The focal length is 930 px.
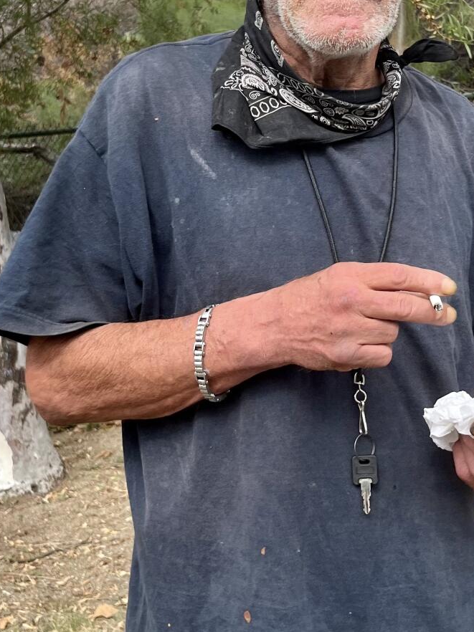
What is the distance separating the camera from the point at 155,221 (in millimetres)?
1421

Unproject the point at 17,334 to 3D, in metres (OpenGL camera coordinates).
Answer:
(-0.31, -0.02, -1.37)

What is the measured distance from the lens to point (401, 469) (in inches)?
55.7

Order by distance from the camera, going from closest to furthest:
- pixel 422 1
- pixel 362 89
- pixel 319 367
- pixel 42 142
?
pixel 319 367 → pixel 362 89 → pixel 422 1 → pixel 42 142

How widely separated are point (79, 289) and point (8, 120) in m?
6.83

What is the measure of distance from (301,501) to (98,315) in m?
0.41

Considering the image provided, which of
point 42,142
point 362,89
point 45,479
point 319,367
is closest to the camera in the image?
point 319,367

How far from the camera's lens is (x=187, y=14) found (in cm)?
814

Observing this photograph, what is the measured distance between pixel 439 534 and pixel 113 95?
848mm

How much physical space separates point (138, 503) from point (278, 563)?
269 millimetres

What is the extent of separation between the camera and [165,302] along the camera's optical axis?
4.81ft

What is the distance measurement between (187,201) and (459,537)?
26.7 inches

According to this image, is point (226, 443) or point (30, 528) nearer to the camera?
point (226, 443)

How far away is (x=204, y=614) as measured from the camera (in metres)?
1.40

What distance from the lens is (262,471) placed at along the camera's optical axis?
136 centimetres

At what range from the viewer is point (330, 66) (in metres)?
1.51

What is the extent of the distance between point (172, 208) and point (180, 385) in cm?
27

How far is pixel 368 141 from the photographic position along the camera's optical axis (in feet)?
4.92

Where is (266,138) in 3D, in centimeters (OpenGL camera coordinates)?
(4, 27, -140)

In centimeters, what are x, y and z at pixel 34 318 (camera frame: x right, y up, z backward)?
(-29, 0, -137)

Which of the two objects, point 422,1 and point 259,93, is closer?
point 259,93

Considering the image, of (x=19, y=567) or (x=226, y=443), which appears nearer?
(x=226, y=443)

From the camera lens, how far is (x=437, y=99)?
1.69 metres
